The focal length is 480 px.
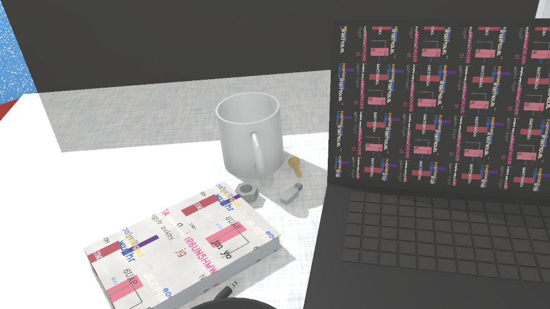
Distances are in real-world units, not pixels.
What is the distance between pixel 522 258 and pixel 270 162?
31.0 centimetres

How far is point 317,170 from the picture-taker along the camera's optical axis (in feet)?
2.10

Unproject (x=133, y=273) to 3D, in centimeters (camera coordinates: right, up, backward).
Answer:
(-14.5, -12.2, -48.8)

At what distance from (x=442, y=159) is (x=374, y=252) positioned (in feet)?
0.48

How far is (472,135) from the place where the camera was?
21.38 inches

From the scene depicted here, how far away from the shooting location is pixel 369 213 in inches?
21.51

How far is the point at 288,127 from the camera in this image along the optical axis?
73.4 cm

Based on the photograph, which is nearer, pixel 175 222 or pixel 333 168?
pixel 175 222

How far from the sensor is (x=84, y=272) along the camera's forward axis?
521mm

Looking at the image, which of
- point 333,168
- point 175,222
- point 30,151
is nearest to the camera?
point 175,222

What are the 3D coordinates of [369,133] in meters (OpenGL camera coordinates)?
(0.112, 0.024, -0.569)

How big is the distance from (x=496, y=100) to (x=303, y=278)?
28.8 cm

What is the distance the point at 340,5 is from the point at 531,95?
457 mm

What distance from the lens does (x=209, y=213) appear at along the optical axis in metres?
0.55

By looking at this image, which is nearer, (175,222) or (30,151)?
(175,222)

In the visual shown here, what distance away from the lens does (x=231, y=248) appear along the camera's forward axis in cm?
50.6

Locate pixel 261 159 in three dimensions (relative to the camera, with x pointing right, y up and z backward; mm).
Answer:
(-16, -6, -576)

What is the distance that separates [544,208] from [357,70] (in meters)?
0.26

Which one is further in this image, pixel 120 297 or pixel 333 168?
pixel 333 168

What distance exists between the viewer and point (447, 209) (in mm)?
543

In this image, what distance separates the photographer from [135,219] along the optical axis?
23.10 inches

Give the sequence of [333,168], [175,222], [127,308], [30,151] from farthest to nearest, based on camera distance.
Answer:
[30,151] > [333,168] > [175,222] > [127,308]

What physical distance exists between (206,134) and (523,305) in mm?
478
